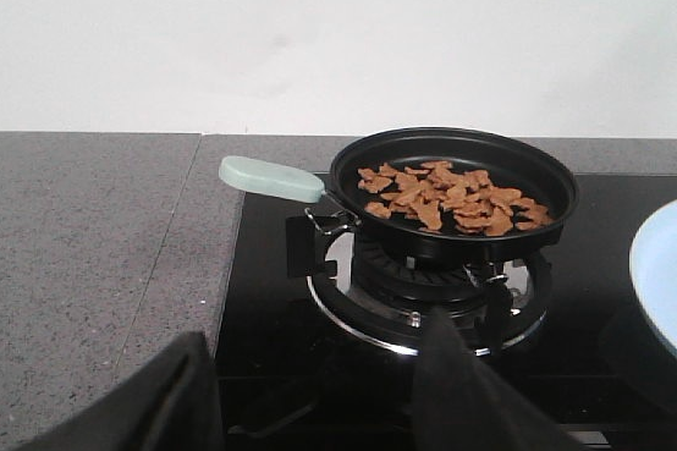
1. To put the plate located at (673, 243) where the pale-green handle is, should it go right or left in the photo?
Left.
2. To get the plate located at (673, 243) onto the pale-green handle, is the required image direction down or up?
Up.
